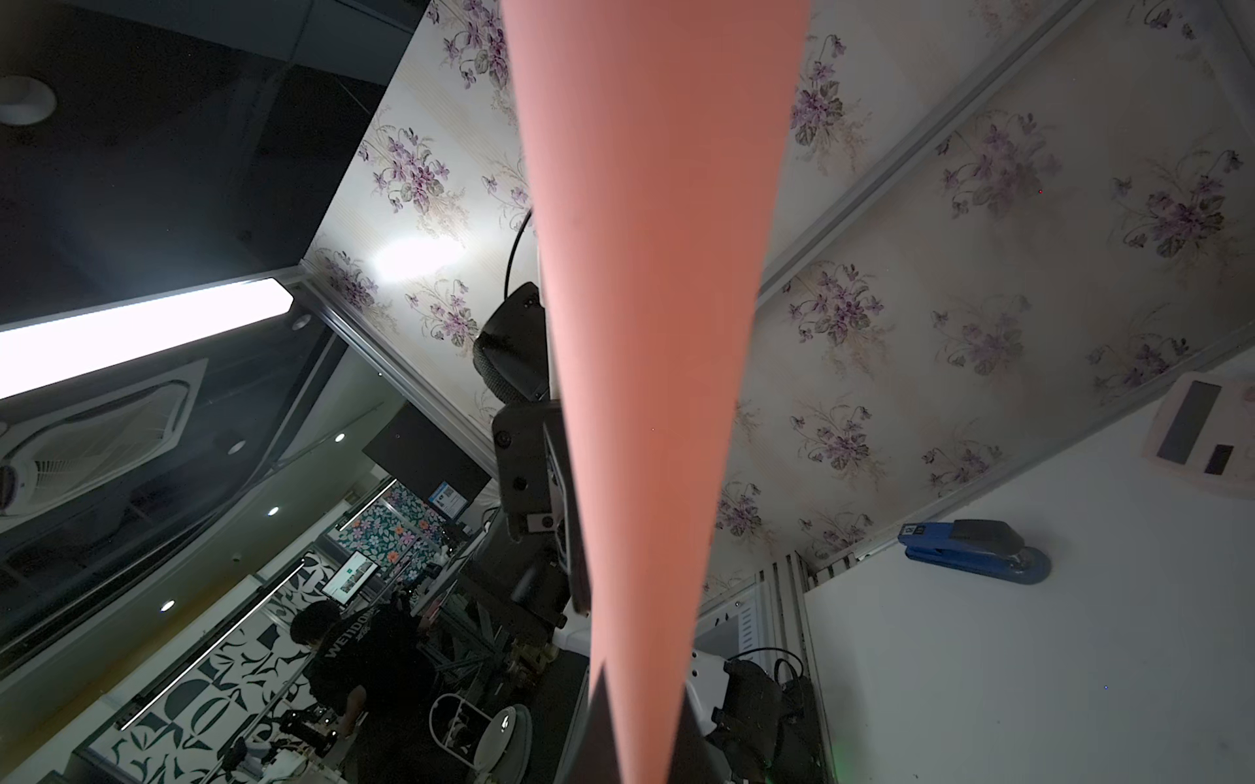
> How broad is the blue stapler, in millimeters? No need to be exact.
64 mm.
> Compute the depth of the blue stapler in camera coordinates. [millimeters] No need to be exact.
505 mm.
